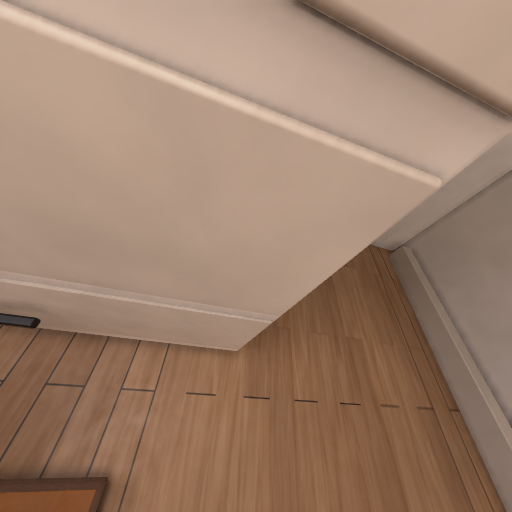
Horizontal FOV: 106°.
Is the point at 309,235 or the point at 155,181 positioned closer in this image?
the point at 155,181

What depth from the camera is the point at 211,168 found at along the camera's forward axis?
0.678ft

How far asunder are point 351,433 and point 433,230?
5.957 feet

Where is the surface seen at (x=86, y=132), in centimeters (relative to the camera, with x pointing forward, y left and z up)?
(18.4, 16.4, 11.9)

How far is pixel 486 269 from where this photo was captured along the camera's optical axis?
1375mm

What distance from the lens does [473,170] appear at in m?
1.383

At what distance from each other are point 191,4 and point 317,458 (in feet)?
4.640

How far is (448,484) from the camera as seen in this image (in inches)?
39.67

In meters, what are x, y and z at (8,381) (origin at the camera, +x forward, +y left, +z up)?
(0.754, 0.980, -0.497)

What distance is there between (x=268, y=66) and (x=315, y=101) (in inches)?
1.84

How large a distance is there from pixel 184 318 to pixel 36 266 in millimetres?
363

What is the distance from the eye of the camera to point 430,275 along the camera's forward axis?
5.628 ft

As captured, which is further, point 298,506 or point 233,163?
point 298,506

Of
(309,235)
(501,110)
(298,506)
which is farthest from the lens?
(298,506)

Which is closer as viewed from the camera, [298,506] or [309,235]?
[309,235]

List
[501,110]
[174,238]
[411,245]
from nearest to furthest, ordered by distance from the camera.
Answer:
[501,110] < [174,238] < [411,245]

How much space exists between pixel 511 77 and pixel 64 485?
127.9cm

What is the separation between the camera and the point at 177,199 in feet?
0.793

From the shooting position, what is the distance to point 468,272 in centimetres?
146.7

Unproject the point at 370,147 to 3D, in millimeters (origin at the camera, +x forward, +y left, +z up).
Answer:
(191, -115, 109)

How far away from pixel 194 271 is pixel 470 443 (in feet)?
6.509

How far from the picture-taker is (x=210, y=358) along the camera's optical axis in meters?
1.007

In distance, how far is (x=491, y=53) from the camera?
5.14 inches
